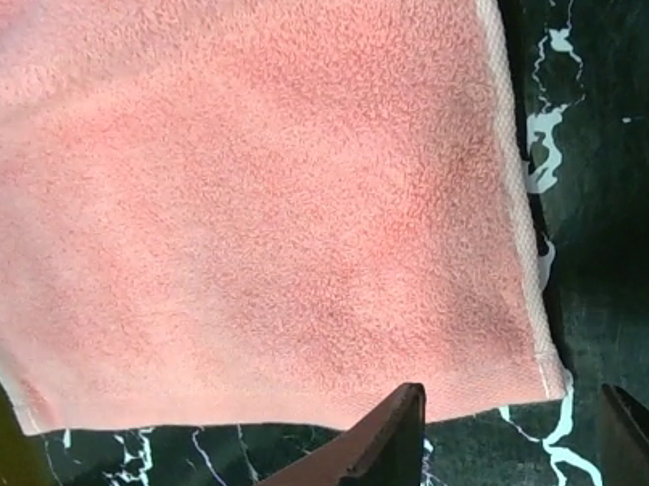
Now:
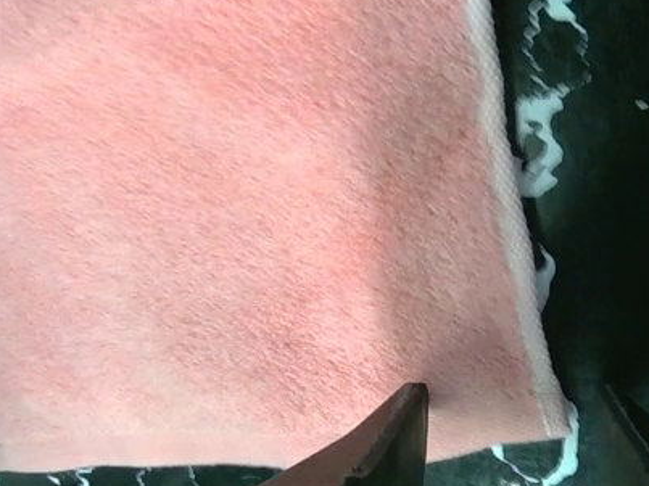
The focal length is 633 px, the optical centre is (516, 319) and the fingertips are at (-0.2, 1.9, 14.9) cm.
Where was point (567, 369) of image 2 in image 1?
[564, 340]
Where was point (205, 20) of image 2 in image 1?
[278, 46]
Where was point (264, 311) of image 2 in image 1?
[313, 285]
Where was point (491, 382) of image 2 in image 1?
[499, 349]
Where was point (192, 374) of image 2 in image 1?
[249, 338]
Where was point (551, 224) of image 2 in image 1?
[552, 216]
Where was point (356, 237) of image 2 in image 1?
[392, 223]
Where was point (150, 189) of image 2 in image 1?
[224, 182]
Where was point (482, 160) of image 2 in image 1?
[496, 162]
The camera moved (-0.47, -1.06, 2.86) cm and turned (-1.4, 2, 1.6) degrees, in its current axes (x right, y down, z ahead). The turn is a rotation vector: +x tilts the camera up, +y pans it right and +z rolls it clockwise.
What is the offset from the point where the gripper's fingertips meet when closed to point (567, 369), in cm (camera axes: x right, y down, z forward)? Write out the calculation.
Same point in image 1: (564, 340)
Lens distortion: small
Without the rotation = (564, 340) rotated by (1.4, -2, -1.6) degrees = (542, 323)
Disparity in y = 323 - 369 = -46 px
Pixels from centre = 323 - 319 = 4 px
Depth = (focal length · move down - pixels from centre · move ahead) / disparity = (633 · (-1.06) - 4 · 2.86) / (-46) = (-670.98 - 11.44) / (-46) = -682.42 / (-46) = 14.8 cm
Right of the camera = (x - centre x) · depth / focal length = (567 - 516) · 14.8 / 633 = 1.2 cm
Down from the camera = (y - centre y) · depth / focal length = (369 - 319) · 14.8 / 633 = 1.2 cm
From the fingertips = (right, down, depth) - fingertips = (1.2, 1.2, 14.8) - (-0.2, 1.9, 14.9) = (1.4, -0.7, -0.1) cm
Is that point where the fingertips would close? maybe
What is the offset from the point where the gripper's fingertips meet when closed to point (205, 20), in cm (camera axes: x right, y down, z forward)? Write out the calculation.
Same point in image 1: (278, 46)
Lens distortion: small
Without the rotation = (278, 46) rotated by (1.4, -2, -1.6) degrees = (242, 31)
Disparity in x = 242 - 205 = 37 px
Pixels from centre = 242 - 516 = -274 px
Depth = (focal length · move right - pixels from centre · move ahead) / disparity = (633 · (-0.47) - (-274) · 2.86) / 37 = (-297.51 - (-783.64)) / 37 = 486.13 / 37 = 13.1 cm
Right of the camera = (x - centre x) · depth / focal length = (205 - 516) · 13.1 / 633 = -6.4 cm
Down from the camera = (y - centre y) · depth / focal length = (20 - 319) · 13.1 / 633 = -6.2 cm
From the fingertips = (right, down, depth) - fingertips = (-6.4, -6.2, 13.1) - (-0.2, 1.9, 14.9) = (-6.2, -8.1, -1.8) cm
Is that point where the fingertips would close? no
